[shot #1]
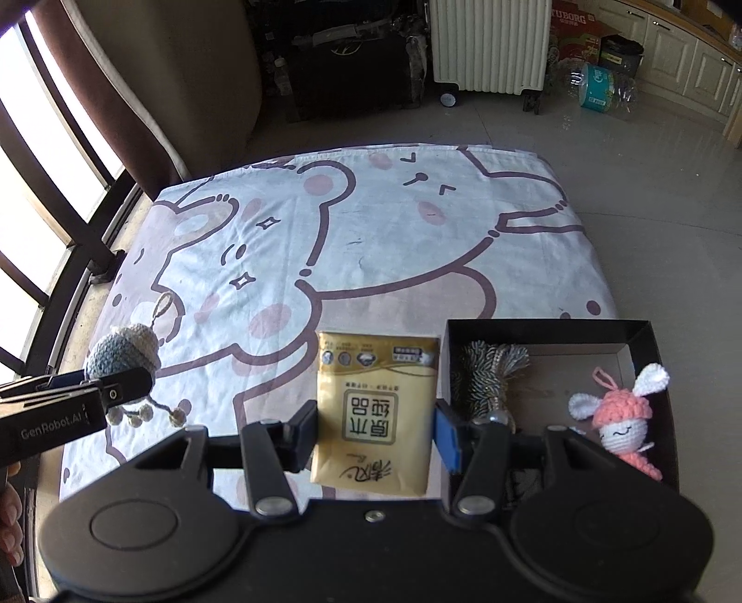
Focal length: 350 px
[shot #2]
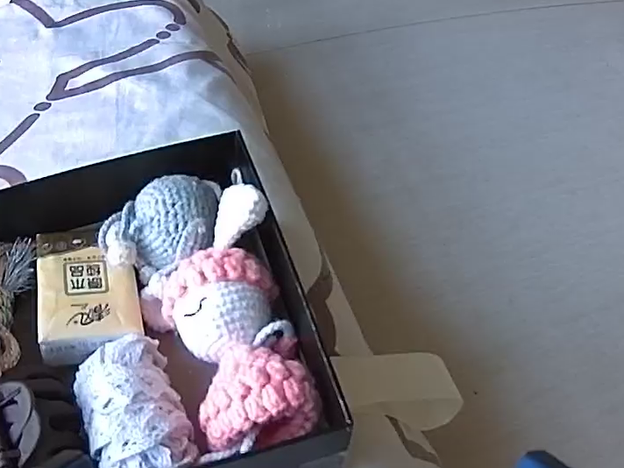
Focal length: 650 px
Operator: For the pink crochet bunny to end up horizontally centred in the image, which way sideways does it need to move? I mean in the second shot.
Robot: Right
